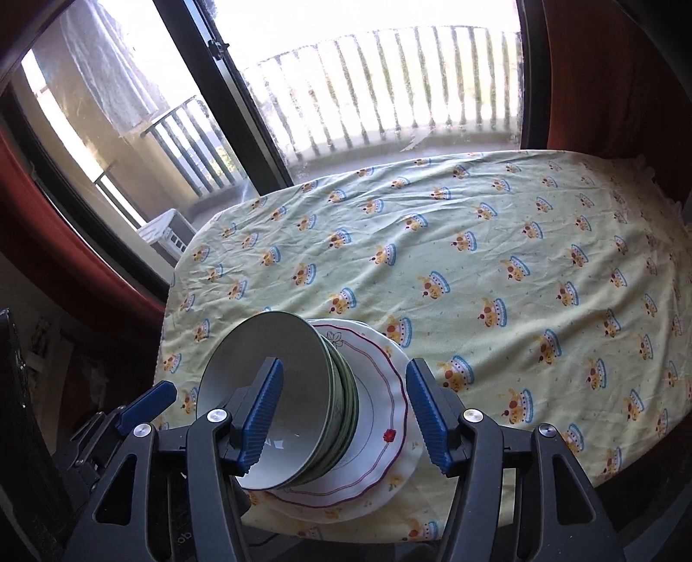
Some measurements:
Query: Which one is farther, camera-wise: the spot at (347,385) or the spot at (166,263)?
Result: The spot at (166,263).
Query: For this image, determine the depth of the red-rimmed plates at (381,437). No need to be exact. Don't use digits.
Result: Twenty centimetres.
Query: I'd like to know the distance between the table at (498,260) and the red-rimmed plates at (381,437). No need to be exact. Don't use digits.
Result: Twenty-six centimetres.
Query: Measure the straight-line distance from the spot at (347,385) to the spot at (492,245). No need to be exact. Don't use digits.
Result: Twenty-nine centimetres.
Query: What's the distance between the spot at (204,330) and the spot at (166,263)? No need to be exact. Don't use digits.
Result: One hundred eleven centimetres.
